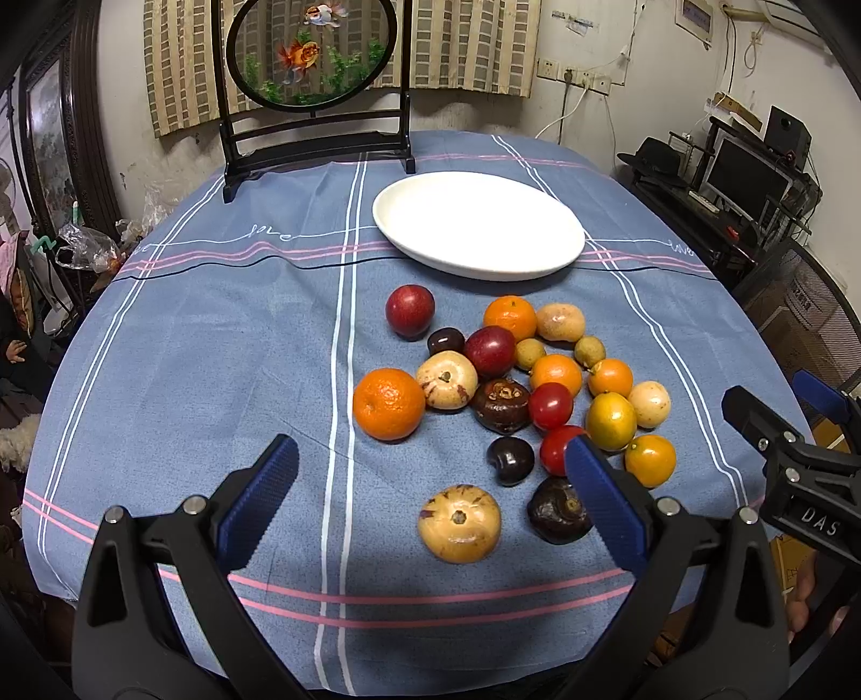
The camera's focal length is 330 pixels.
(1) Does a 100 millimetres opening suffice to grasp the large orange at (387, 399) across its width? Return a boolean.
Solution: True
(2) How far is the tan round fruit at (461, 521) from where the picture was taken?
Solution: Roughly 155 millimetres
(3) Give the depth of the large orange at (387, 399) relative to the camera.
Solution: Roughly 194 millimetres
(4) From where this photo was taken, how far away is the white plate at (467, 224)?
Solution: Roughly 396 millimetres
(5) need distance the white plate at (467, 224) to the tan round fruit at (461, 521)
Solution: Roughly 343 millimetres
